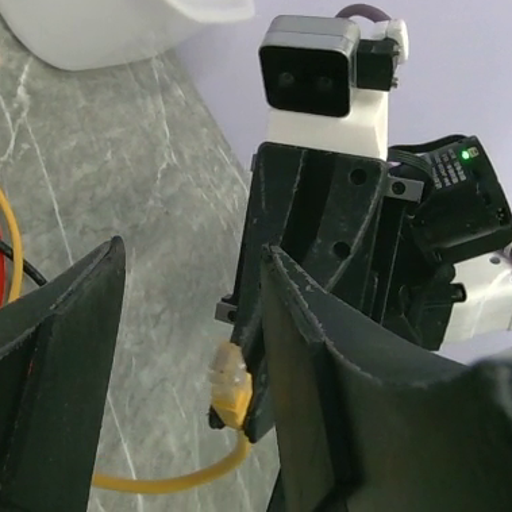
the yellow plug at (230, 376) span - 29 millimetres.
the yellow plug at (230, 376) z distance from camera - 162 millimetres.
